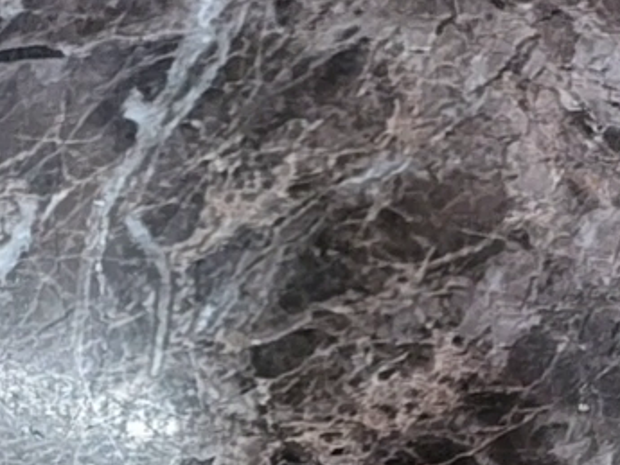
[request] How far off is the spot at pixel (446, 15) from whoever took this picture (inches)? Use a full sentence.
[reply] The z-distance from the camera to the spot at pixel (446, 15) is 3.5 in.
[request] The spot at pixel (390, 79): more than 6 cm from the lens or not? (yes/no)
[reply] yes
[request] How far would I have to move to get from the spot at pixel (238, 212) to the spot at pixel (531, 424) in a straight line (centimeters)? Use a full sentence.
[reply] A straight line from the spot at pixel (238, 212) to the spot at pixel (531, 424) would be 5.9 cm long.
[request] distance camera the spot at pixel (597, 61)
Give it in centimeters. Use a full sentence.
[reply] From the viewpoint of this photo, the spot at pixel (597, 61) is 8.9 cm away.
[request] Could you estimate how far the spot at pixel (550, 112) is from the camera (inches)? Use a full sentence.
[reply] From where the picture was taken, the spot at pixel (550, 112) is about 3.5 in away.
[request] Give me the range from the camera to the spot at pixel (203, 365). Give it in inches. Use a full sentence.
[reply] The spot at pixel (203, 365) appears at a camera distance of 3.8 in.
